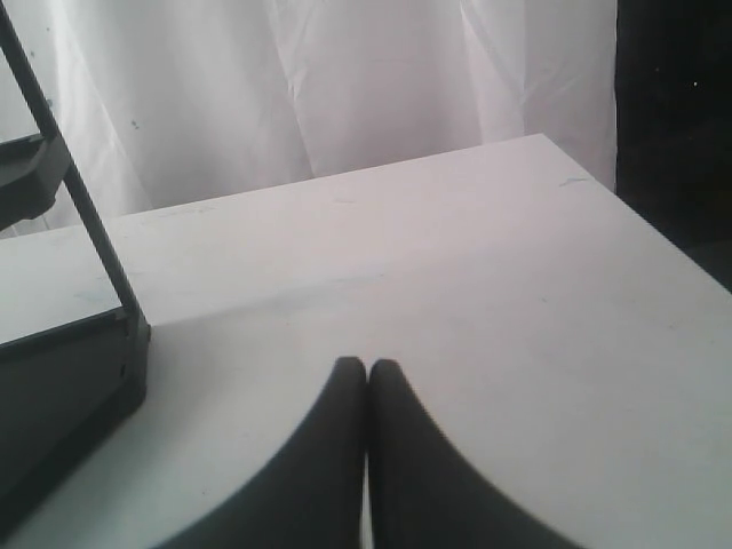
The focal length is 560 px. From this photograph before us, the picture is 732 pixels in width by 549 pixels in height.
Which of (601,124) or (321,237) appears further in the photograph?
(601,124)

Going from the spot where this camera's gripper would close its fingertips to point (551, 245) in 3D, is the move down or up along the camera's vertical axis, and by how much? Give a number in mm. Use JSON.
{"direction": "up", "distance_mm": 37}

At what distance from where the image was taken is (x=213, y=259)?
552 mm

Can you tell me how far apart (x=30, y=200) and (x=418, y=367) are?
249mm

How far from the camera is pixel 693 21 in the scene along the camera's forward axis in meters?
0.661

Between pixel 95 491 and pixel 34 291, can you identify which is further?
pixel 34 291

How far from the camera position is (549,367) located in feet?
1.186

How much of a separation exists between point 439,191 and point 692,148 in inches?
16.87

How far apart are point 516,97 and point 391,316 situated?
38.1cm

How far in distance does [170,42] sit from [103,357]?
38.2 centimetres

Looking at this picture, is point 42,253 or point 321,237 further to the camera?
point 42,253

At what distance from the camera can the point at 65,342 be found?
0.446 metres

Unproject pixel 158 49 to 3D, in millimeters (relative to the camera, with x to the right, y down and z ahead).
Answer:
(-233, -228, 642)

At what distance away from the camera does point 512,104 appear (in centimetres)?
68.5

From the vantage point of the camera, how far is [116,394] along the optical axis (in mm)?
380

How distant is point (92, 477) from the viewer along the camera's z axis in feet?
1.158

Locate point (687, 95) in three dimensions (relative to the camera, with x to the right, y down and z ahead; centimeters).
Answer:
(40.9, -19.8, 72.0)

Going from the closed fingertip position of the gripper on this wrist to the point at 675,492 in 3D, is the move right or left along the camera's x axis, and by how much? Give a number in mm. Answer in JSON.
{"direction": "right", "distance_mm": 160}

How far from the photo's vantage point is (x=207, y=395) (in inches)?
15.46

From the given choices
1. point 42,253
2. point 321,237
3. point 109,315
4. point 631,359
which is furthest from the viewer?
point 42,253

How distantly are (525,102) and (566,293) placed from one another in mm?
346

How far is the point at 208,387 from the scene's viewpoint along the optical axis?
1.310 ft

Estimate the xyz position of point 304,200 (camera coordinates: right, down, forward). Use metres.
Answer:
(-0.067, -0.057, 0.628)

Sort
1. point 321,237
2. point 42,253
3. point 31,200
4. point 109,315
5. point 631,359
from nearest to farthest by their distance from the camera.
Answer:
point 31,200, point 631,359, point 109,315, point 321,237, point 42,253

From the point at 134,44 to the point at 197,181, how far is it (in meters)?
0.179

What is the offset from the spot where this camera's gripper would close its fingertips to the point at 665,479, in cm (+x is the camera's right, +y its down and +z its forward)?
(15.8, 8.7, 17.8)

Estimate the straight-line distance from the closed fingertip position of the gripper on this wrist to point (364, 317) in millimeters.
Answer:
310
